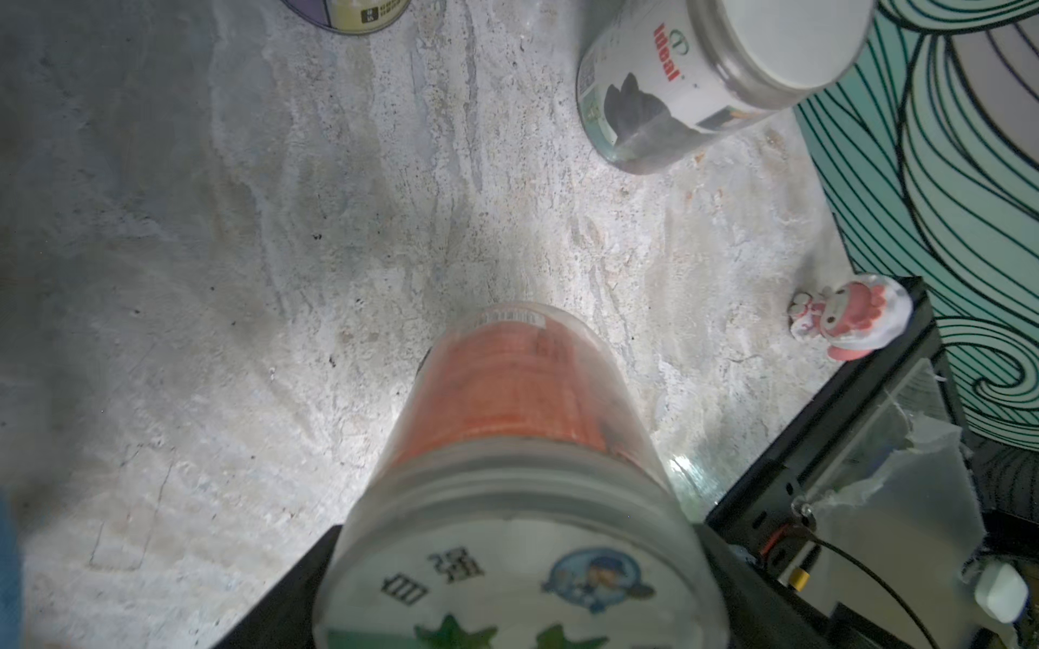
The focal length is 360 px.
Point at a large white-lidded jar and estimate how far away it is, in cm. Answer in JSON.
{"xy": [690, 68], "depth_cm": 14.3}
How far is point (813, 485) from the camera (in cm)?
29.4
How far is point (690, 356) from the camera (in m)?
0.253
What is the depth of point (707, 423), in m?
0.262
